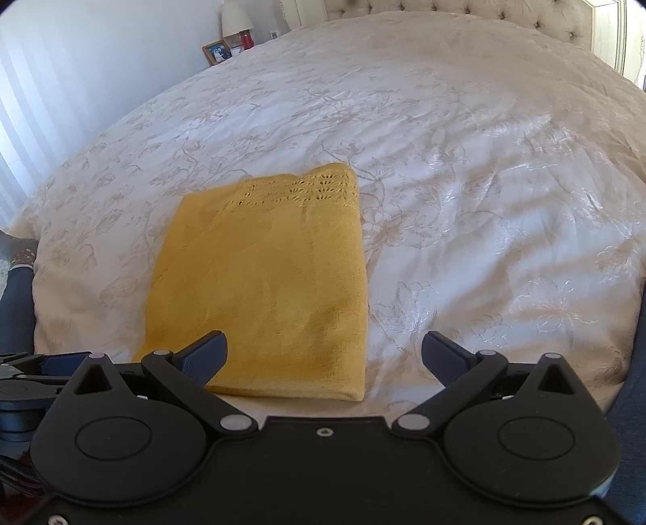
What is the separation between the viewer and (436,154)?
0.35m

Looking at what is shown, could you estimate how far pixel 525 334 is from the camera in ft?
0.62

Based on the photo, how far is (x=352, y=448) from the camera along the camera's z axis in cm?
5.0

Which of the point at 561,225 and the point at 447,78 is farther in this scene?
the point at 447,78

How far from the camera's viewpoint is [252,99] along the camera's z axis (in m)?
0.58

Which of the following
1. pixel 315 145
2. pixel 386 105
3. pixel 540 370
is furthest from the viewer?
pixel 386 105

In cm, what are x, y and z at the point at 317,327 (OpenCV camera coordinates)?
(-0.8, 4.7, 22.7)

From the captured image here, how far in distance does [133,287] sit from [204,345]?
250 millimetres

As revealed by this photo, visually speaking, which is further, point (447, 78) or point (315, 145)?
point (447, 78)

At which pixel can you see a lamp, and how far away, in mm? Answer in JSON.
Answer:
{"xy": [236, 15], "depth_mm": 1221}

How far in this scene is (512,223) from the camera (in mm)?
257

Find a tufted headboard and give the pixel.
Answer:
(484, 7)

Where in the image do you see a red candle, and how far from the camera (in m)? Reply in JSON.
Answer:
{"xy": [246, 40], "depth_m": 1.232}

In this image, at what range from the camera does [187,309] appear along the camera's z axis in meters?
0.26

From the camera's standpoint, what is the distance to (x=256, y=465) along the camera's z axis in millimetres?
44

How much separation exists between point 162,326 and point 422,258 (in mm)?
247

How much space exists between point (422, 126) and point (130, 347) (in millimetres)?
473

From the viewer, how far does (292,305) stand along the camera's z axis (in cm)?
24.4

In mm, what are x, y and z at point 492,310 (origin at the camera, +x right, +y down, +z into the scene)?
(130, 34, 210)

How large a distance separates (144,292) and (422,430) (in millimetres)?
318
